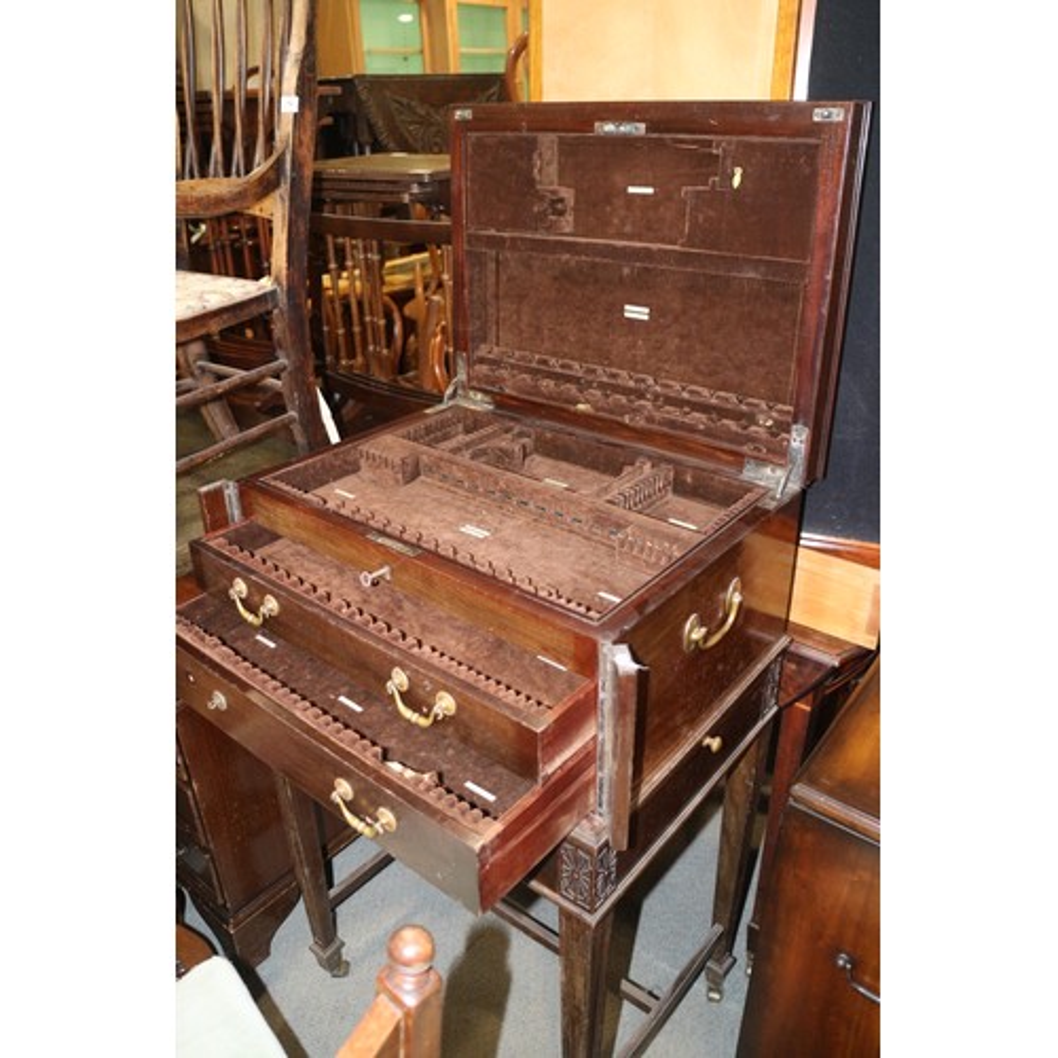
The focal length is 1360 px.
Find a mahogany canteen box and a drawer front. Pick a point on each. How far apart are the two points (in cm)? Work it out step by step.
Mahogany canteen box: at (553, 496), depth ≈ 162.9 cm
Drawer front: at (381, 783), depth ≈ 137.7 cm
Difference in the image plane ≈ 34.5 cm
Depth difference = 162.9 − 137.7 = 25.2 cm
Straight-line distance = √(difference in the image plane² + depth difference²) = √(34.5² + 25.2²) = 42.7 cm
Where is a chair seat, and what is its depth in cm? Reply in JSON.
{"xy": [216, 301], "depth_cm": 201.5}
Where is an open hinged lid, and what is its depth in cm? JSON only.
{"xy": [663, 271], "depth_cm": 168.5}
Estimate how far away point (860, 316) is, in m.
1.707
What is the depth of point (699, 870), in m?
2.218
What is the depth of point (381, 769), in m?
1.384
